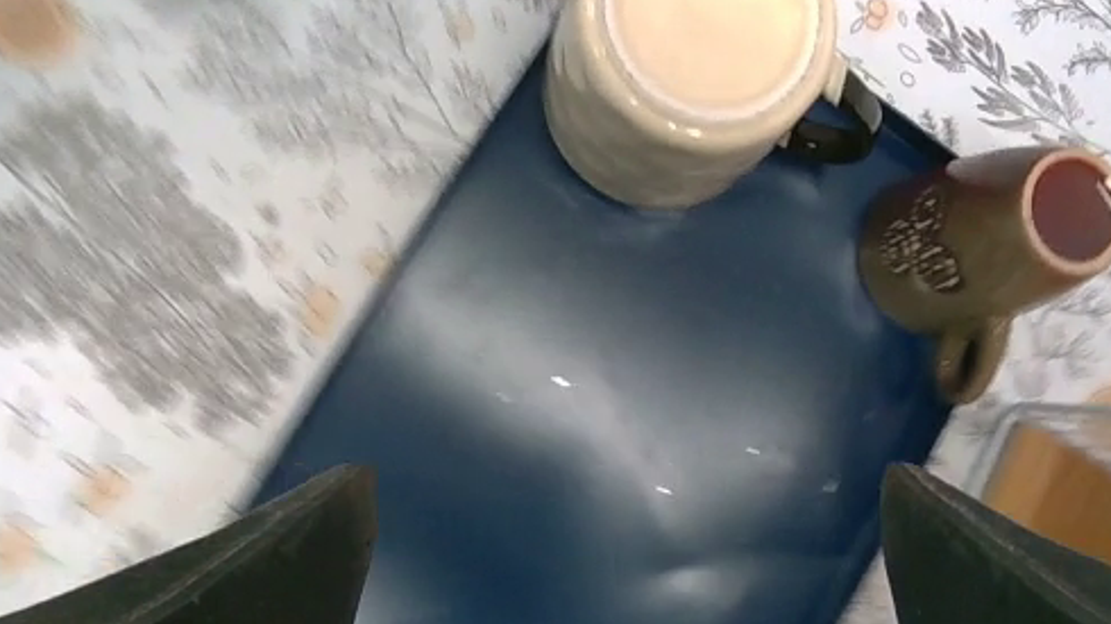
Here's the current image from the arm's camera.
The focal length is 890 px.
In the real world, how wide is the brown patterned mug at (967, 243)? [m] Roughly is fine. 0.06 metres
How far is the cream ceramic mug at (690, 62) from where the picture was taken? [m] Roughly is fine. 0.26 metres
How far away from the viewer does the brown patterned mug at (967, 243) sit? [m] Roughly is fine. 0.30 metres
